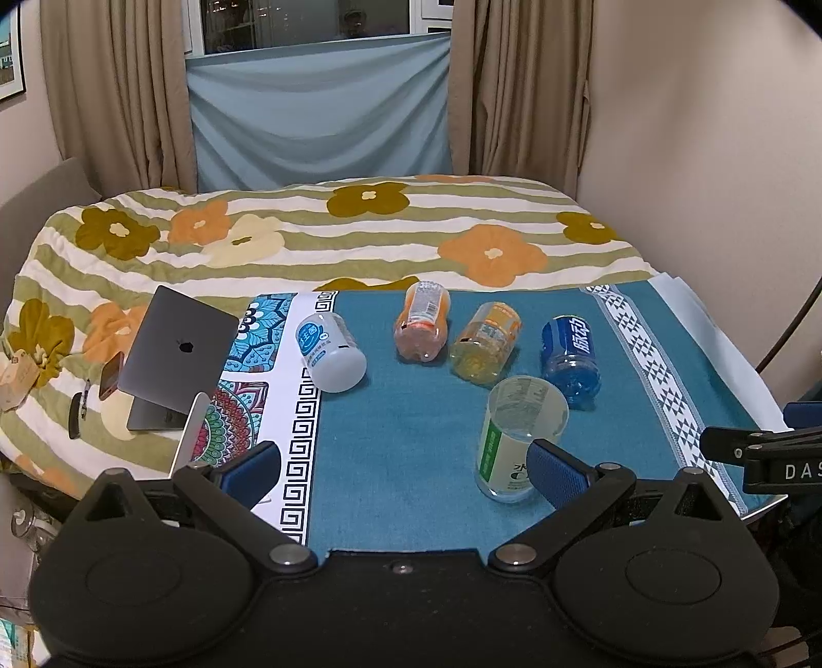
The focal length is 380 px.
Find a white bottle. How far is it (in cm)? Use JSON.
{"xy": [332, 352], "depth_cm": 36.9}
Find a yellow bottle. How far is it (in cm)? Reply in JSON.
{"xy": [486, 342], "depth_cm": 37.9}
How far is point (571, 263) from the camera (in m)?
0.895
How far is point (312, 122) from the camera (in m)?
1.326
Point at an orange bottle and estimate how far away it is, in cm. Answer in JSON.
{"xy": [422, 329], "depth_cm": 40.1}
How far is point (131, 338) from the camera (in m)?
0.749
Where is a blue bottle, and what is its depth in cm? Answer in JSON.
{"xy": [571, 355], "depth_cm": 36.0}
